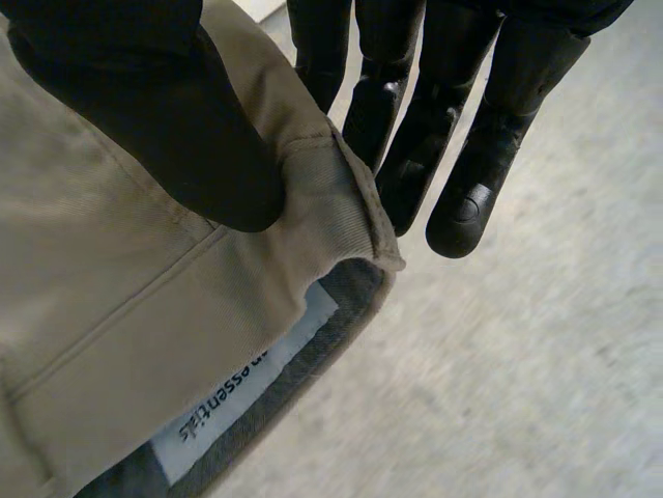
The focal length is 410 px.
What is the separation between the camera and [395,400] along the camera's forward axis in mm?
709

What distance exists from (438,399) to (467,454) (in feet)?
0.312

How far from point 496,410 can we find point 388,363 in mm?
195

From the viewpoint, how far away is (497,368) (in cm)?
71.2

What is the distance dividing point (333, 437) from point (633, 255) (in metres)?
0.645

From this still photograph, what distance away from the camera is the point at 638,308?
2.373 ft

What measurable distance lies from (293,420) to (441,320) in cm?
32.0

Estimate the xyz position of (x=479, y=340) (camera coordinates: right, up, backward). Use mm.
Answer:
(272, -171, -731)

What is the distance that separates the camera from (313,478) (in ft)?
2.218

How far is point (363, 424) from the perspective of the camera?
700mm

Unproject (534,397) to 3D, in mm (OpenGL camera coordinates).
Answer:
(352, -260, -691)

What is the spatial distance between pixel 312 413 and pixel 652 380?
1.898 feet

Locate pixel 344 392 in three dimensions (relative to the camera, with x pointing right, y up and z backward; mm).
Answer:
(29, -260, -721)

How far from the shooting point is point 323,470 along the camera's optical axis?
679mm

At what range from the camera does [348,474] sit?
67.5 cm

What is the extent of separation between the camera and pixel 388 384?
72.0 centimetres

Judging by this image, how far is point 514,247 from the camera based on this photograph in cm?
78.3

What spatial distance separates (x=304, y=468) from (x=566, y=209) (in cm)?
68.8
